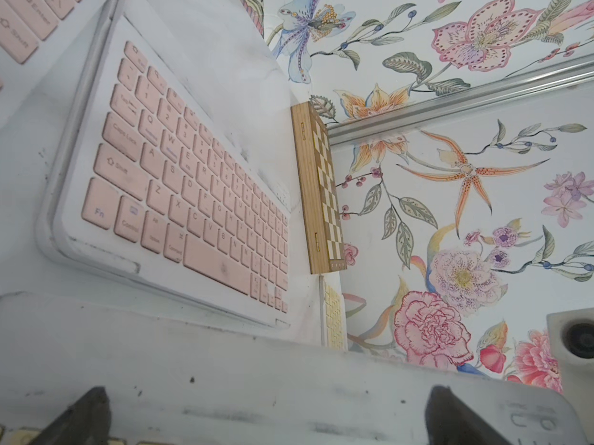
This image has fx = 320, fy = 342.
For alignment with the wooden chessboard seen at x=311, y=135, would you move the gripper left or right?
(1) left (2) right
(2)
how far do I still have to push forward to be even with the wooden chessboard seen at x=311, y=135
(1) 42 cm (2) 75 cm
(1)
